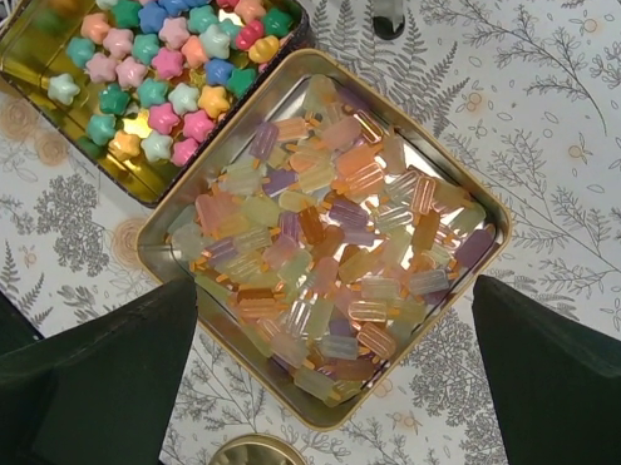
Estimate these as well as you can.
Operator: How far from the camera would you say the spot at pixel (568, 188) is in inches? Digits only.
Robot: 13.0
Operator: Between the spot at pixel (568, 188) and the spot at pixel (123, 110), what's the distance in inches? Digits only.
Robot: 13.0
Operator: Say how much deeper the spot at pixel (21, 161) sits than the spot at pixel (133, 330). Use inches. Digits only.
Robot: 11.9
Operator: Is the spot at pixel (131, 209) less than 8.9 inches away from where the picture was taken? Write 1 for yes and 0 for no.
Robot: 0
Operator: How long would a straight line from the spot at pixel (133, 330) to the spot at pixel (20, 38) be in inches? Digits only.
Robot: 13.8
